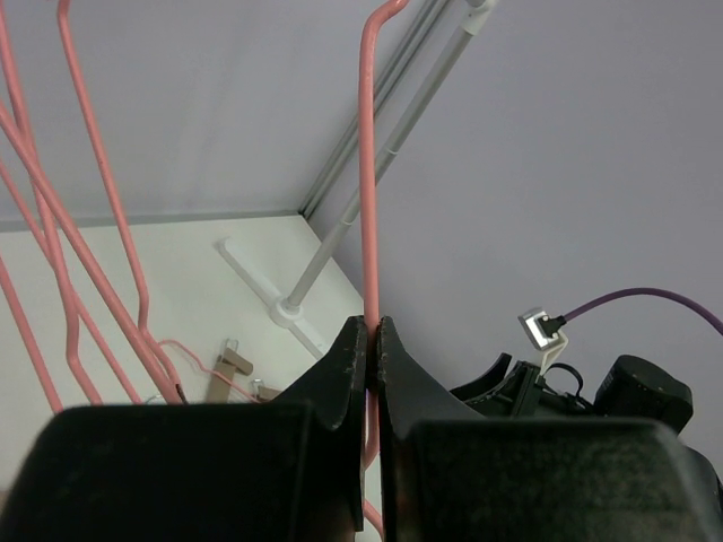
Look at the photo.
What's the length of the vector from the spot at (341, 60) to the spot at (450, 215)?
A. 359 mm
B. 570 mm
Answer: A. 359 mm
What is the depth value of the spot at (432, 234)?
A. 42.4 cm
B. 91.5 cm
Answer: B. 91.5 cm
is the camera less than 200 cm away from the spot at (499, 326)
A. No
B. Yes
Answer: B. Yes
